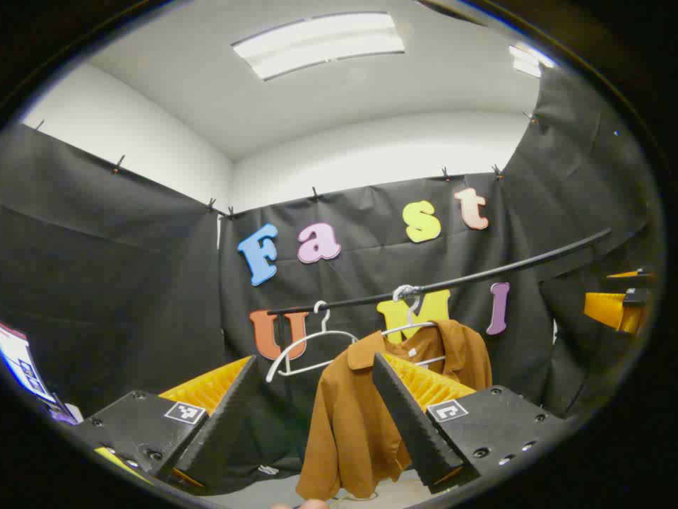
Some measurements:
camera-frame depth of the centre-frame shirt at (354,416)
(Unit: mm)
316 mm
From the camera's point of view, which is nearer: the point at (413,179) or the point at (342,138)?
The point at (413,179)
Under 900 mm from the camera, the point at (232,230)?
No
